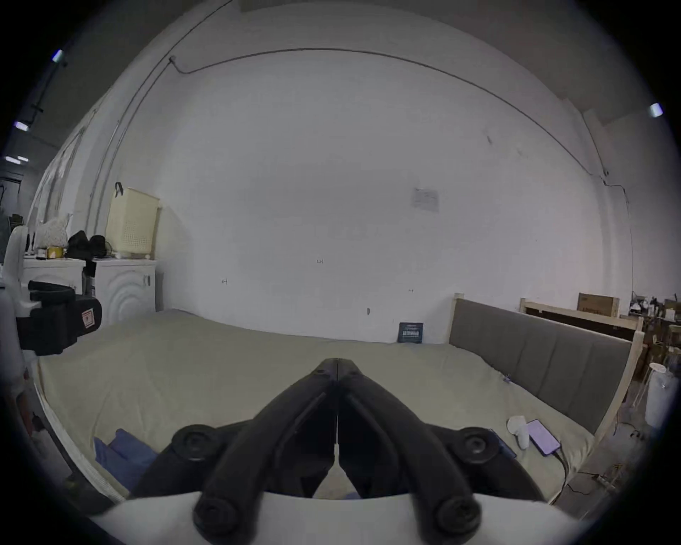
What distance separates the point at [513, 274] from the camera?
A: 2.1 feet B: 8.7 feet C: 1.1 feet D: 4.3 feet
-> D
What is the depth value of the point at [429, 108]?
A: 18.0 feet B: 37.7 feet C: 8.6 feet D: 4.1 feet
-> D
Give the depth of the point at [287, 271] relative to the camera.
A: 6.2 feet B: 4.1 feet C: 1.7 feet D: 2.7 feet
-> B
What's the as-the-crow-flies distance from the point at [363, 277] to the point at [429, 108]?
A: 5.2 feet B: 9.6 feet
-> A
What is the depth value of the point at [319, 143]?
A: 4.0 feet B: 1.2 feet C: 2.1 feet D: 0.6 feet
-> A
